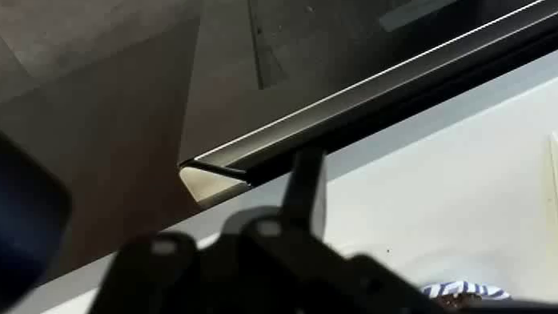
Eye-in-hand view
Tell me if point <3, 74> is farther away than point <316, 64>. Reply YES or NO. YES
Tell me if point <331, 70> is farther away than point <555, 307>. Reply YES or NO. YES
Tell me if point <455, 53> is farther away than point <253, 54>. Reply YES or NO. NO
Using depth, how far is point <158, 58> from point <555, 307>? Around 124.8 cm, point to point.
